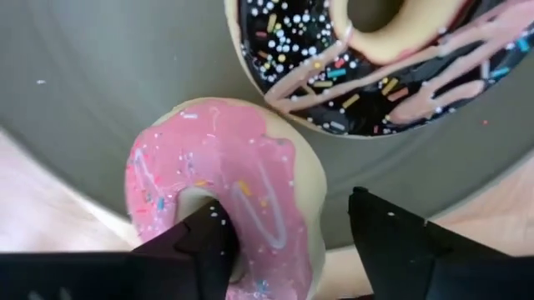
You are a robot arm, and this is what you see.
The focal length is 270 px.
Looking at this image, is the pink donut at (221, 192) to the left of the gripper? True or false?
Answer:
True.
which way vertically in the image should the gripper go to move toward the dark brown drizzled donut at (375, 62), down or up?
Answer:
Up.
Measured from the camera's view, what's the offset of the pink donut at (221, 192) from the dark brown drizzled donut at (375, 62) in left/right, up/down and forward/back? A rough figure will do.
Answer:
Left: 4 cm / down: 4 cm / forward: 1 cm.
